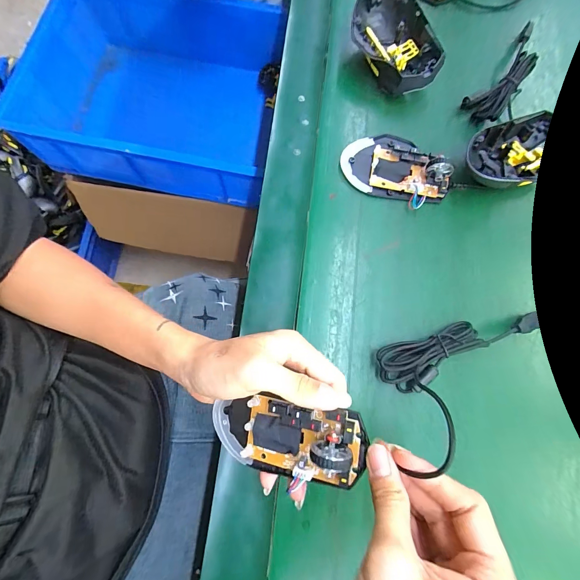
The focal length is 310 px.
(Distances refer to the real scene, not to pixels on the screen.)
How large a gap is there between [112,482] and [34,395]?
96 millimetres

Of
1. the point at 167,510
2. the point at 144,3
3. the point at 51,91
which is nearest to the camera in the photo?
the point at 167,510

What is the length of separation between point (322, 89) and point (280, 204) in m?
0.15

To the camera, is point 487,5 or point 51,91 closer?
point 487,5

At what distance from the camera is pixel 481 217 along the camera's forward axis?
330 millimetres

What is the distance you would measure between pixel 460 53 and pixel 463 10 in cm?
6.9

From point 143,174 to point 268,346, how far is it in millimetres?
608

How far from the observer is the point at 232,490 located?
0.839 feet

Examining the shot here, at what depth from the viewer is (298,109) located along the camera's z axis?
346 millimetres

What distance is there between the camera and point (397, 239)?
1.040 ft

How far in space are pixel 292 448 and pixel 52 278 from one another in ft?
0.79

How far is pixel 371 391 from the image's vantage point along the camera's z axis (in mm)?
279

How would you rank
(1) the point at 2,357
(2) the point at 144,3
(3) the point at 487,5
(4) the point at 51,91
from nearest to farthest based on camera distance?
(1) the point at 2,357, (3) the point at 487,5, (4) the point at 51,91, (2) the point at 144,3

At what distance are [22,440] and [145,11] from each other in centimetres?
89.3

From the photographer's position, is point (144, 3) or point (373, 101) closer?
point (373, 101)

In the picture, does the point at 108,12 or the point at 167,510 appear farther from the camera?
the point at 108,12

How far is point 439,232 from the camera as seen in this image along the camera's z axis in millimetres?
321

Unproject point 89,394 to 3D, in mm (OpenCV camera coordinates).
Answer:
(-180, 94, 283)

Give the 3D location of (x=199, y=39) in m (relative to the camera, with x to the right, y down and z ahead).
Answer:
(-0.217, -0.602, 0.753)

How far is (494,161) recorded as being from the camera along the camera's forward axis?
32.4cm

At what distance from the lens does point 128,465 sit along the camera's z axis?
27.4 centimetres

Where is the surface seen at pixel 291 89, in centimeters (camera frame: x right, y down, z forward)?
(0.1, -22.4, 35.2)

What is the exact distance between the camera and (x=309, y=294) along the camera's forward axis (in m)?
0.30
